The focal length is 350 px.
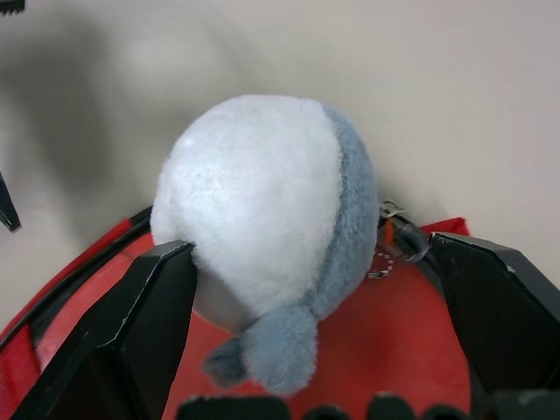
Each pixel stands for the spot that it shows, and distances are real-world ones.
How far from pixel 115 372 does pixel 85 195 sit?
0.139 meters

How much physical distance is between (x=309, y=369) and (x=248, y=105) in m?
0.073

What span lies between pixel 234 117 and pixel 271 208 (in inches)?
1.23

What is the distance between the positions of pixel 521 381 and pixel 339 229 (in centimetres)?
4.8

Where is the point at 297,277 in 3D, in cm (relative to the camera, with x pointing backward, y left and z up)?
(-8.7, -0.5, -1.7)

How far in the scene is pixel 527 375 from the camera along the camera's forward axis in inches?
2.55

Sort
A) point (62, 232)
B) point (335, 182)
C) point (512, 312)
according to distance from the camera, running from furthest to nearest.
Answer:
point (62, 232) → point (335, 182) → point (512, 312)

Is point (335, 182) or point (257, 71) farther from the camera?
point (257, 71)

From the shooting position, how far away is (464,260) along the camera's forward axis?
8.5 cm

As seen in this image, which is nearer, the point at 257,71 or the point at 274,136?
the point at 274,136

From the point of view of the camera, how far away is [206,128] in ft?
0.325

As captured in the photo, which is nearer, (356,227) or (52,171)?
(356,227)

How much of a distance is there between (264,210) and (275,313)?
0.084ft

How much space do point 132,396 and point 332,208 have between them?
6.0 centimetres

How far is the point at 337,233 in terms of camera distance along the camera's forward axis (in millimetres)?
90

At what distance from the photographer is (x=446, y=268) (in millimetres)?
93

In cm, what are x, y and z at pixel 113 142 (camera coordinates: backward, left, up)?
(-18.7, 8.8, 3.7)

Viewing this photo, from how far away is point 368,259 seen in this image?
98 millimetres

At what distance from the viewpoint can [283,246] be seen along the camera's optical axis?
0.281 feet

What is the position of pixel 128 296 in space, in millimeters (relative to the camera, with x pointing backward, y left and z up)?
(-67, 29, -17)

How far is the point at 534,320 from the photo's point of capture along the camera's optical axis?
0.063 m

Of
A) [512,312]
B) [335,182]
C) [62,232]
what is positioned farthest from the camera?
[62,232]

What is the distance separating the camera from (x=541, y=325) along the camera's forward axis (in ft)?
0.201
